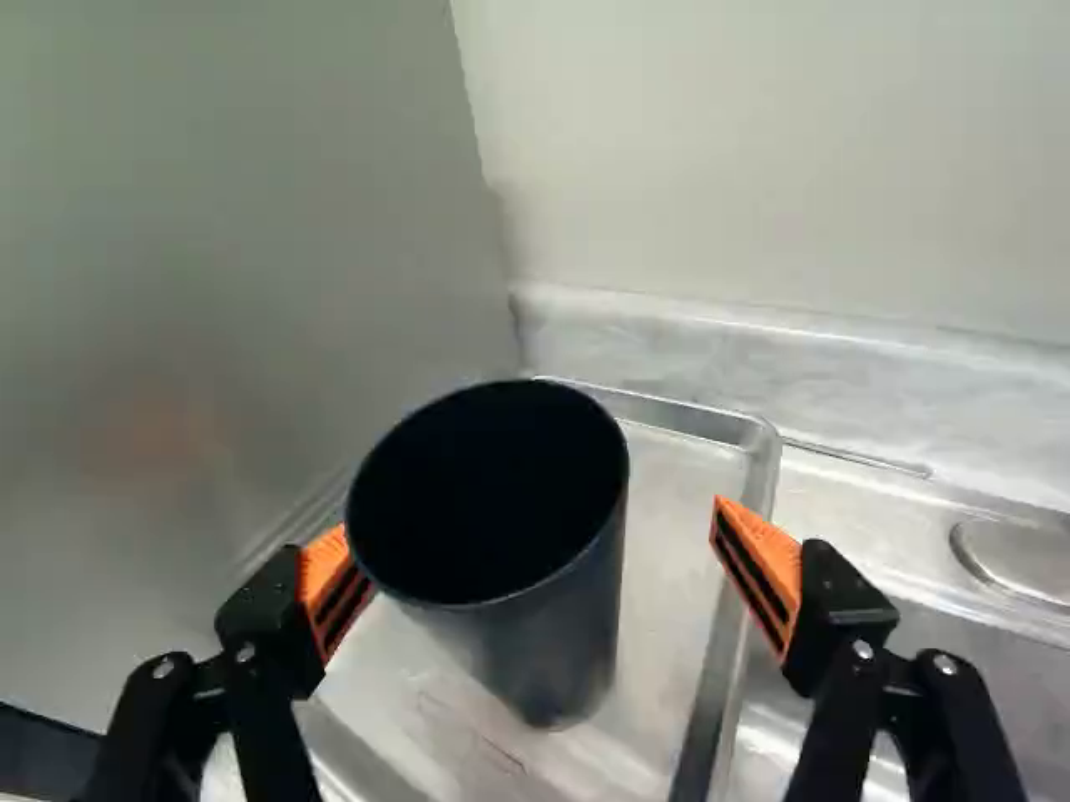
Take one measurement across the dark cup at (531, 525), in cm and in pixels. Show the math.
Real size ≈ 8.1 cm
Opposite edges: (434, 631), (620, 430)
Apparent size = √((620 - 434)² + (631 - 430)²) = 274 px
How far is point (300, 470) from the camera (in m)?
0.21
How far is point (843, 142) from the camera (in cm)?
24.0
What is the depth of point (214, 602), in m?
0.19
